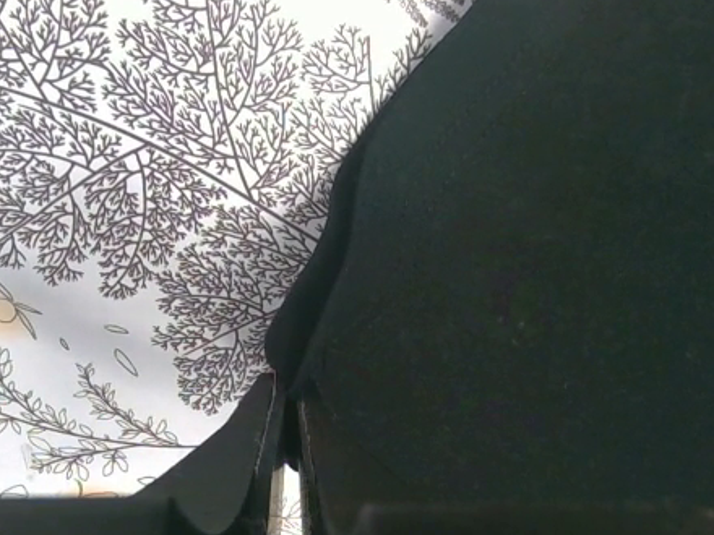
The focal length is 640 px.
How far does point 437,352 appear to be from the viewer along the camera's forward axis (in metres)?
0.166

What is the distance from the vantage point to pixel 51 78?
0.446ft

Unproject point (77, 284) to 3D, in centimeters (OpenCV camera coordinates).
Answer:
(-6.9, 0.4, 15.1)

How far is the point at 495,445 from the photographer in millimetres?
174

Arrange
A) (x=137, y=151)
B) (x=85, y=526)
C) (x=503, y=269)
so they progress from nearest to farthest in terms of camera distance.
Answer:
(x=85, y=526) < (x=137, y=151) < (x=503, y=269)

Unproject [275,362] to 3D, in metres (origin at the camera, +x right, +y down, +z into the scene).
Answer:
(-0.021, 0.024, 0.159)

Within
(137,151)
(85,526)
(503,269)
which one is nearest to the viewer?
(85,526)

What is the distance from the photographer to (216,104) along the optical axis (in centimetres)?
14.3

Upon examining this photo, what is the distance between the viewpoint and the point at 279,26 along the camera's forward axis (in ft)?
0.458

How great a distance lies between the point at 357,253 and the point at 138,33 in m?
0.070

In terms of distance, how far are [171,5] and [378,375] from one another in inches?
3.90

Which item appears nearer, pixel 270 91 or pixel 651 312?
pixel 270 91

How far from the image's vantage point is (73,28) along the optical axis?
0.134 metres

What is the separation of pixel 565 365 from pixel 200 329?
0.096 metres

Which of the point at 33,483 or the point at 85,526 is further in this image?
the point at 33,483

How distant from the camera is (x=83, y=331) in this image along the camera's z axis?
15.6cm

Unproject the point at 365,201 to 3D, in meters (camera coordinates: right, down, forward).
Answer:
(0.002, -0.015, 0.153)

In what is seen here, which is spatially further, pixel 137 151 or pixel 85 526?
pixel 137 151

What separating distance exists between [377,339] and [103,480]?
88 millimetres

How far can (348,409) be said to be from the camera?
0.164m

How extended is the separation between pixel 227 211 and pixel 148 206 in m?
0.019

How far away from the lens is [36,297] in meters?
0.151

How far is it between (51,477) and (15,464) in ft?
0.034
